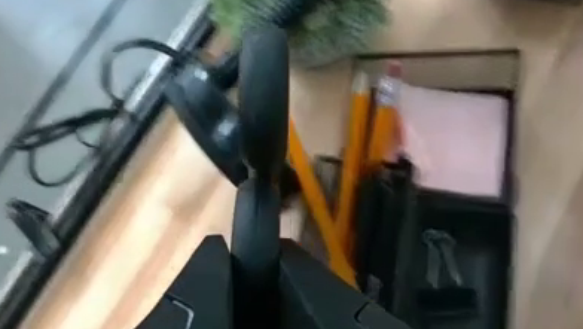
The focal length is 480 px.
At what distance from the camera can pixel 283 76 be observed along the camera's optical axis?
0.094m

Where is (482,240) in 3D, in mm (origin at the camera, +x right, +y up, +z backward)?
(118, -48, -320)

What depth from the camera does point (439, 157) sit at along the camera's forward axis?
0.350 metres

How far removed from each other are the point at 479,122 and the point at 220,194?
200mm

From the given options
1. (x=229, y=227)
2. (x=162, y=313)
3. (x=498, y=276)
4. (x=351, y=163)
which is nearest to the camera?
(x=162, y=313)

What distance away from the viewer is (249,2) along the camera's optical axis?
34.3cm

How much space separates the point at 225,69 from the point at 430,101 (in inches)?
6.19

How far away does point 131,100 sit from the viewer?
45.3cm

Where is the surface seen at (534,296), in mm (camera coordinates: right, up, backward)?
(146, -81, -313)

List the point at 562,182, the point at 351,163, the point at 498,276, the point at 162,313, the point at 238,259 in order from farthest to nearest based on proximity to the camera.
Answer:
1. the point at 562,182
2. the point at 498,276
3. the point at 351,163
4. the point at 238,259
5. the point at 162,313

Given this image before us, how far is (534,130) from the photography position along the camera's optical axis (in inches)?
14.05

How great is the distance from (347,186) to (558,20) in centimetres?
23.0

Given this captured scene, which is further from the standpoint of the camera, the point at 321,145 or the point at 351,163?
the point at 321,145

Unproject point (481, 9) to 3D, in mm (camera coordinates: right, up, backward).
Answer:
(147, 122, -409)

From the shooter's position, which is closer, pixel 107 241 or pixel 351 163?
pixel 351 163

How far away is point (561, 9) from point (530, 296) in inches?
8.53

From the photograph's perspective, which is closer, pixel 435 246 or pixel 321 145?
pixel 435 246

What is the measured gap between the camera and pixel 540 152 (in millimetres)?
349

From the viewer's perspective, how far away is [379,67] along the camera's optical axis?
0.410 meters

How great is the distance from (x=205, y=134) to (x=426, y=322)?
0.575 ft

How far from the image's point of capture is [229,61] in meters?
0.313

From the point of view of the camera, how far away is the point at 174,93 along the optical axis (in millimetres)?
296

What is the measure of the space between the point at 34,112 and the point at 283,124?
6.338 feet
